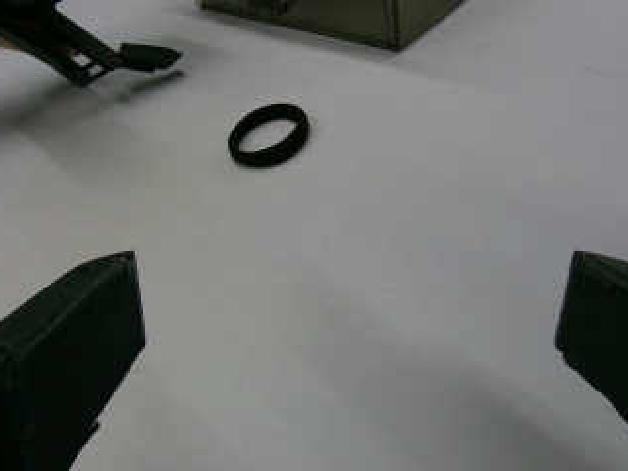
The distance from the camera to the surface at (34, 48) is 26.1 cm.
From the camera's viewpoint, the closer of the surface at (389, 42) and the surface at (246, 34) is the surface at (389, 42).
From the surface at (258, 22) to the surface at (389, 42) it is 13.2 cm.
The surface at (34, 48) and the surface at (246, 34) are 14.7 cm apart.
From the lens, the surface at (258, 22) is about 34.2 cm away.
